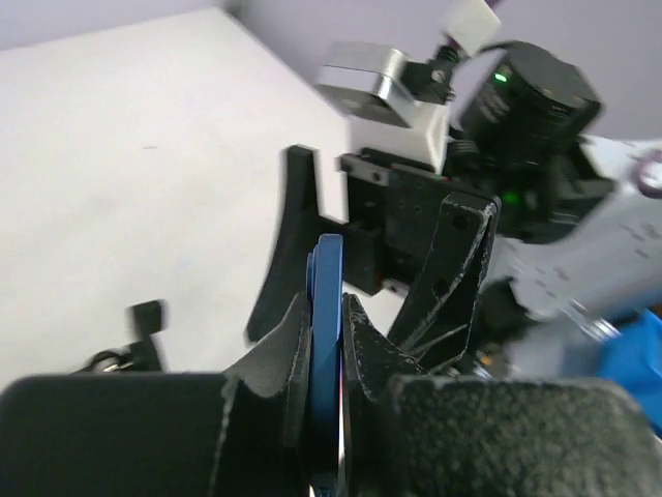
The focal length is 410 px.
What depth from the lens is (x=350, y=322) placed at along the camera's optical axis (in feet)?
0.363

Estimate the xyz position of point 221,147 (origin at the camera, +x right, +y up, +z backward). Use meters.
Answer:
(-0.181, 0.173, -0.654)

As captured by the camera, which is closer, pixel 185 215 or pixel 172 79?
pixel 185 215

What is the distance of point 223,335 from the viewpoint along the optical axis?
0.493 meters

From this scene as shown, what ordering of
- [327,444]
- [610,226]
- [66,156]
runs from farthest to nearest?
[610,226]
[66,156]
[327,444]

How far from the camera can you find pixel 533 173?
0.822ft

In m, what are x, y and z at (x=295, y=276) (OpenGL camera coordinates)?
(-0.024, -0.014, -0.253)

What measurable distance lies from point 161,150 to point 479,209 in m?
0.543

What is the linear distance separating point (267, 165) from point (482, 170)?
48.2 centimetres

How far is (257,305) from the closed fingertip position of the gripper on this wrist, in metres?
0.109

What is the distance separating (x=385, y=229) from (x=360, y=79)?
95mm

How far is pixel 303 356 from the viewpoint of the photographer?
8.8cm

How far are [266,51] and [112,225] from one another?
21.59 inches

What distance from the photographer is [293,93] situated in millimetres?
820

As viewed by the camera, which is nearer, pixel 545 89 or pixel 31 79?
pixel 545 89

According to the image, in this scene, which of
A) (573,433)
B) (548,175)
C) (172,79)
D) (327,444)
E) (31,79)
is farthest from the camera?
(172,79)

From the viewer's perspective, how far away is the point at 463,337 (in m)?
0.225

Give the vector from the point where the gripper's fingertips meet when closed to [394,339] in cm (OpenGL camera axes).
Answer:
(3.2, -2.5, -5.3)

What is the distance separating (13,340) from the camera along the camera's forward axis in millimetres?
395

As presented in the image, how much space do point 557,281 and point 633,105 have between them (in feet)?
1.219

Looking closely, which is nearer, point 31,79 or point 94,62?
point 31,79

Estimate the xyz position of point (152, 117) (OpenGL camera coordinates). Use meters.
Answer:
(-0.281, 0.213, -0.624)

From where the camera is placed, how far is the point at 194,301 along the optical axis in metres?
0.499

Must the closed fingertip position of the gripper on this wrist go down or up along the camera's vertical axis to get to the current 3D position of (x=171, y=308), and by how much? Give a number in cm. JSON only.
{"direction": "down", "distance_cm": 4.6}

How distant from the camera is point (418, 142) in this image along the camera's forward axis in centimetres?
20.7

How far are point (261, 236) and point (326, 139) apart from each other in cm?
29.0

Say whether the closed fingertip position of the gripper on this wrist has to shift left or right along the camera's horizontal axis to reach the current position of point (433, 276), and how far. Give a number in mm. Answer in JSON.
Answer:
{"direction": "right", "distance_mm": 51}
